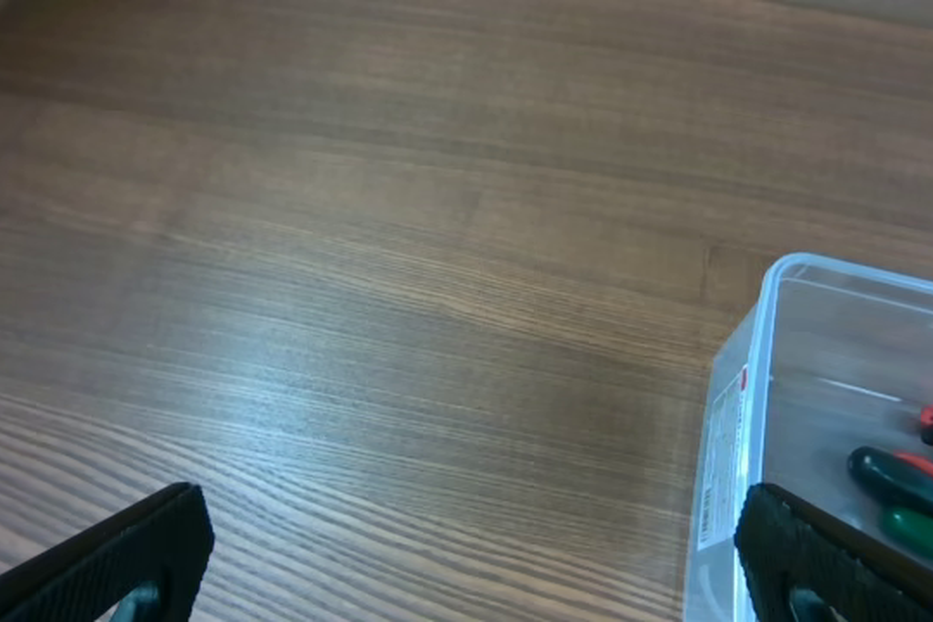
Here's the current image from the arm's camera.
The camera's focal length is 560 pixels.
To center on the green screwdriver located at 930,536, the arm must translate right.
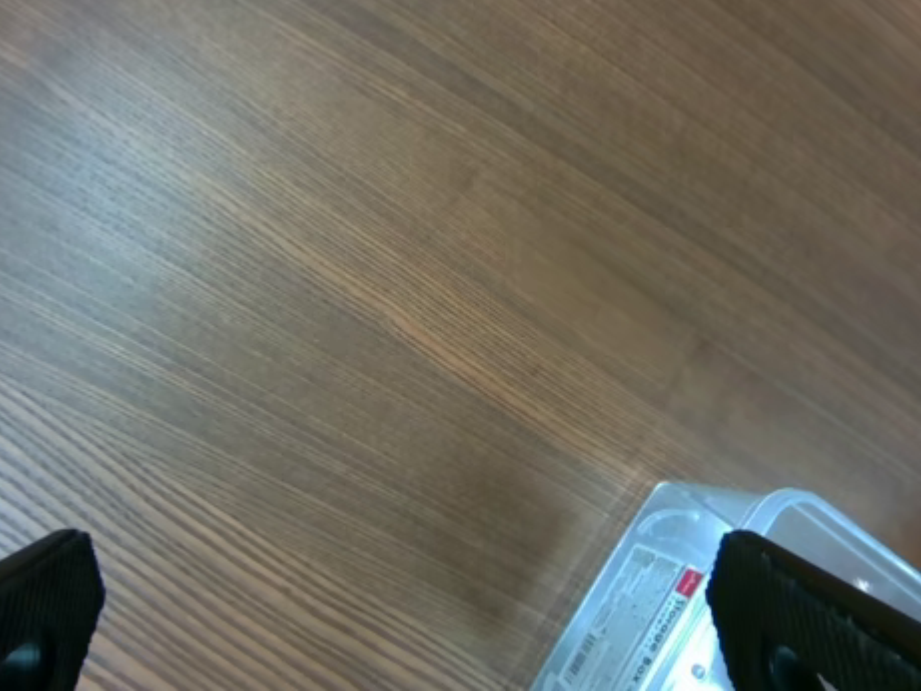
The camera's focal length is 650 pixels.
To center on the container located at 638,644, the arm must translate right.
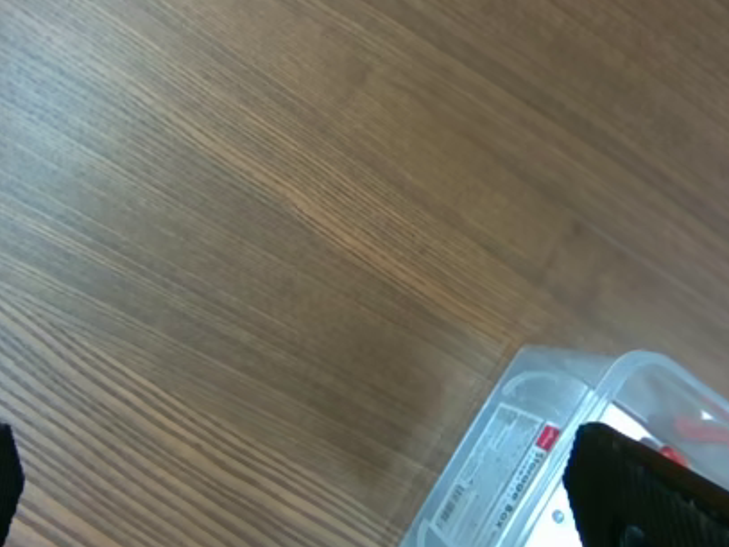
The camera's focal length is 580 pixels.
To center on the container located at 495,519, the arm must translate right.
